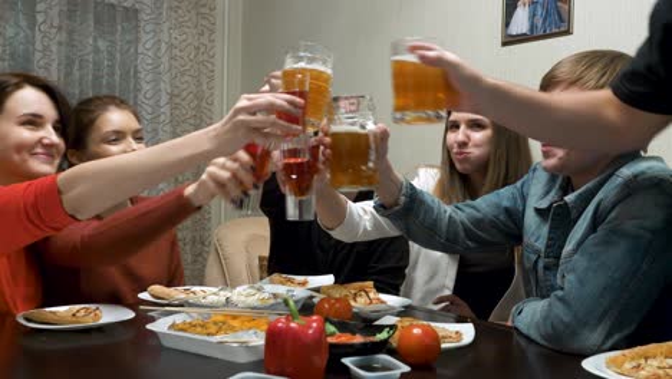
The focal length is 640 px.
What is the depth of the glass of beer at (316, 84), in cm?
127.7
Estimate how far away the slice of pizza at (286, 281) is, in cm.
182.8
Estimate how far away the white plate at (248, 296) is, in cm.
159.5
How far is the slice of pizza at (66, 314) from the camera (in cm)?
138.6
